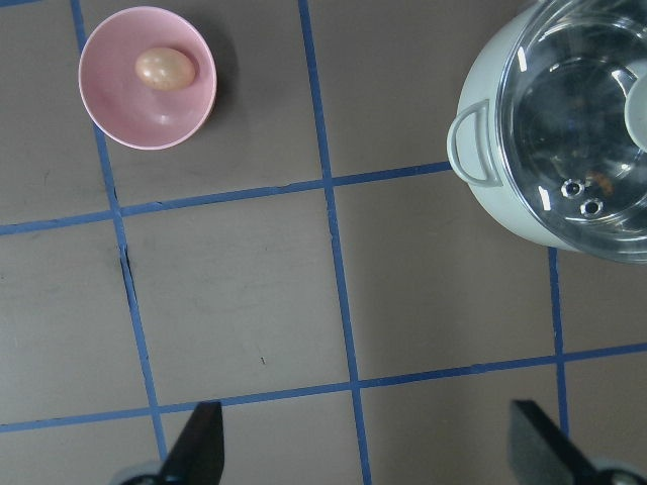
From the camera's view, which side of the lid faces away from the egg at (x=163, y=68), right or left, so a sideways reach there won't hit the egg at (x=163, y=68)?
(A) right
(B) left
A

In standard image pixel coordinates, would the check x(the lid) < x(the egg at (x=163, y=68)) pass?
(A) yes
(B) no
B

If a waterline drawn on the image rose steadily from its bottom edge, which of the lid or the egg at (x=163, y=68) would it reach last?
(A) the egg
(B) the lid
A

If pixels are streamed from the bottom row upward, does the egg at (x=163, y=68) arrive after the lid?
(A) no
(B) yes
B

